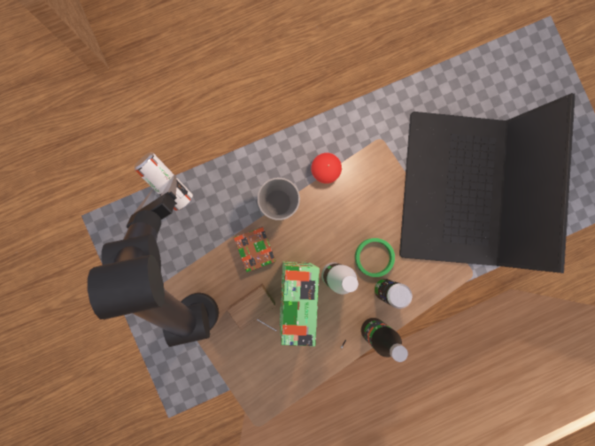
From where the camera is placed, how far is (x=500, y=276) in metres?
2.04

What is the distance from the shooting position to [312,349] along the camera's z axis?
3.599ft

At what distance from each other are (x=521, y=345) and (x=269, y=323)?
863 millimetres

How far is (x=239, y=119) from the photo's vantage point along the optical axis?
2000 millimetres

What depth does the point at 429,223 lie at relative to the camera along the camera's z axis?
1111mm

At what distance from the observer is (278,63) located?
6.624ft

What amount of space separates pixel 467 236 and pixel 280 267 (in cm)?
45.7

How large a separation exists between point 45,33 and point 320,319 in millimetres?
1769

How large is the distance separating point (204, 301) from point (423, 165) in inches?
24.04

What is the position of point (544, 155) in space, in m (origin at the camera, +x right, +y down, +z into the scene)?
(0.520, -0.143, 0.981)

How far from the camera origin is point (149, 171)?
3.167 ft

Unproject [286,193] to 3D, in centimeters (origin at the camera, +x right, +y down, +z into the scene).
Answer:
(-2.7, -7.1, 109.9)

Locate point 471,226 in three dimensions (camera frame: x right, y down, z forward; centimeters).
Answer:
(41.8, 0.7, 111.6)

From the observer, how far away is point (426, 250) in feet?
3.64

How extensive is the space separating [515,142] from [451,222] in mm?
237

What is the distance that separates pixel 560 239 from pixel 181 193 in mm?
782

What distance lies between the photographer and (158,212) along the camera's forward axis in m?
0.88

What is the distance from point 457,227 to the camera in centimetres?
111.5
